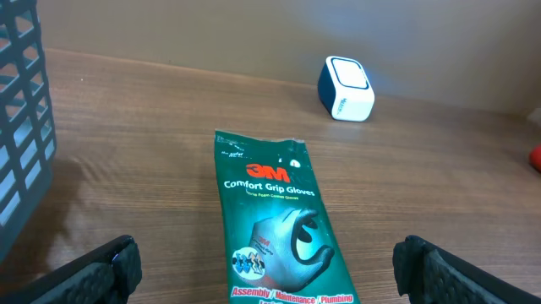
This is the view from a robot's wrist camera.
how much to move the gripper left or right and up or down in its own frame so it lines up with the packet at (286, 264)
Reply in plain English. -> It's 14 mm to the right and 129 mm down.
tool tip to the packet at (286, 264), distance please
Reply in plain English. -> The gap is 169 mm.
